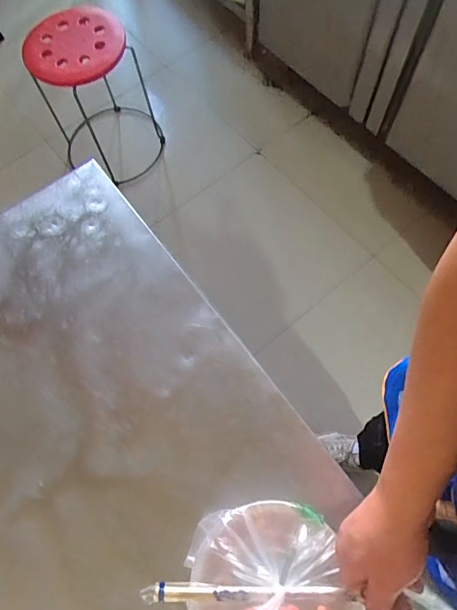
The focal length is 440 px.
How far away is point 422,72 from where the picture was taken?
3.771ft

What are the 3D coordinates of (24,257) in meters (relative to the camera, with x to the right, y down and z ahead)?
(-0.324, -0.075, 0.691)

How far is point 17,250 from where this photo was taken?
0.694 meters

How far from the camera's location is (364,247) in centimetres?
150.8

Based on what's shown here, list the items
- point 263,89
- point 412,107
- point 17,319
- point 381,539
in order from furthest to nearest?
point 263,89 → point 412,107 → point 17,319 → point 381,539

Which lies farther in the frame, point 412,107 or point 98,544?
point 412,107

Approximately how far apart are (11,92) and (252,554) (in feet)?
7.021

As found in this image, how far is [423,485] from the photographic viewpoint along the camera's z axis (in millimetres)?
365

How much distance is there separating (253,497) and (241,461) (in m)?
0.047

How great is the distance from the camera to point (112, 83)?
1617 mm

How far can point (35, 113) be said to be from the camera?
6.521 feet

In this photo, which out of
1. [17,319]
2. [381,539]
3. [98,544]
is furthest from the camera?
[17,319]

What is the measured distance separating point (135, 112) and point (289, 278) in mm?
870

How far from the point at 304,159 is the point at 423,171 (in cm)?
46.6

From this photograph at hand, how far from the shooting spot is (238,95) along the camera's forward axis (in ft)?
5.805

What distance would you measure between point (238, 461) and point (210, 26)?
1.827 metres

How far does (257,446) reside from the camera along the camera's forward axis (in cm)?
58.6

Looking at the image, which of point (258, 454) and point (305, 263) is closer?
point (258, 454)

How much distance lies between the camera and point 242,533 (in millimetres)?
458

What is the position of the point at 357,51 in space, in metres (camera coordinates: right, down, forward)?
(0.387, -0.759, 1.314)

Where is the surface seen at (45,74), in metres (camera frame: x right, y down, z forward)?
(-0.515, -0.646, 1.220)

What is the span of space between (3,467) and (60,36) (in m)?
1.213

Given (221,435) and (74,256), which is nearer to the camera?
(221,435)
